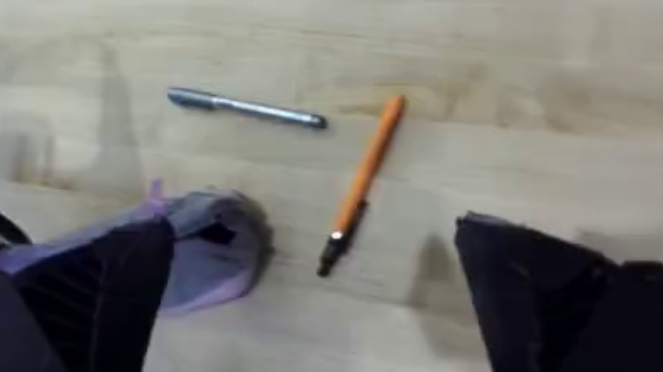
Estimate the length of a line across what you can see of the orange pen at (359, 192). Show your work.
Real size ≈ 14.6 cm
Edges: (323, 276), (402, 95)
Apparent size = √((402 - 323)² + (276 - 95)²) = 197 px
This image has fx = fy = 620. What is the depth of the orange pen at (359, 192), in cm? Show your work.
Depth = focal length · real size / apparent size = 620 · 14.6 / 197 = 45.9 cm
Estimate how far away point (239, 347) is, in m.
0.481
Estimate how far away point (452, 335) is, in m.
0.425
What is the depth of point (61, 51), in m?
0.584
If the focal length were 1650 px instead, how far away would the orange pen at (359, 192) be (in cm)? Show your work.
Depth = focal length · real size / apparent size = 1650 · 14.6 / 197 = 122.3 cm
